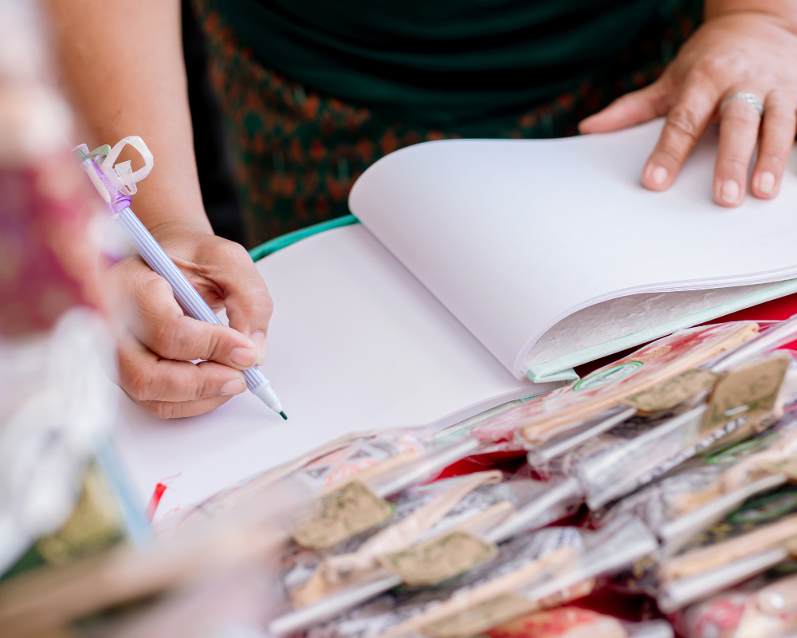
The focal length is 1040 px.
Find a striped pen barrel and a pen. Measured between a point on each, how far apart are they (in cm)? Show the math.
Striped pen barrel: pixel (188, 296), depth ≈ 43.9 cm
Pen: pixel (151, 242), depth ≈ 43.3 cm
Gap in the image plane ≈ 2.6 cm
Depth gap = 43.9 - 43.3 = 0.6 cm
Distance = sqrt(gap in the image plane^2 + depth gap^2) = sqrt(2.6^2 + 0.6^2) = 2.7 cm
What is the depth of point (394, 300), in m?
0.50
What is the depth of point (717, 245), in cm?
46.9
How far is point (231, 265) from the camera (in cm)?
46.6
